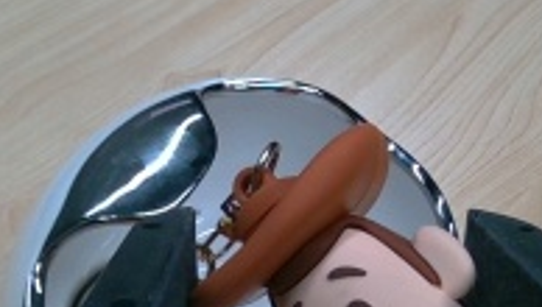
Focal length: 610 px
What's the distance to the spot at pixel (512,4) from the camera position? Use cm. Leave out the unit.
37.1

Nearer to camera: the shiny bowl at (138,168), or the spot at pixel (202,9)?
shiny bowl at (138,168)

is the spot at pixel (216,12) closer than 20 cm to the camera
no

